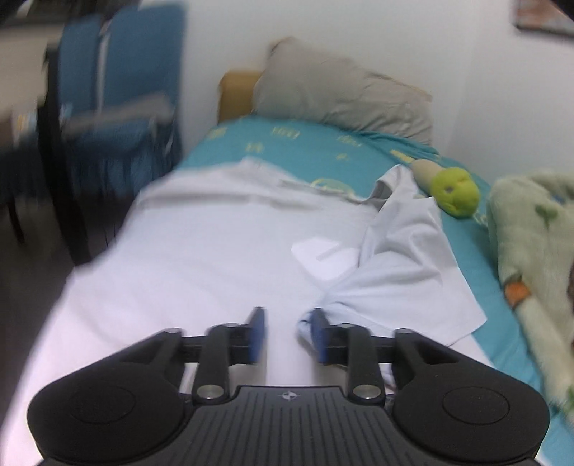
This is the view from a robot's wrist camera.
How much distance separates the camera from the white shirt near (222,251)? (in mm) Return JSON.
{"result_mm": 225}
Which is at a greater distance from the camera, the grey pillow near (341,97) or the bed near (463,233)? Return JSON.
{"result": "grey pillow"}
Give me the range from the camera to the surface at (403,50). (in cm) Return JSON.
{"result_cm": 81.8}
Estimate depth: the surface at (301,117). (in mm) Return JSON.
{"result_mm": 788}
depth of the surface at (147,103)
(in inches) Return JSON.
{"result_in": 30.0}
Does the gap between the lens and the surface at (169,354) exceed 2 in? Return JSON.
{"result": true}
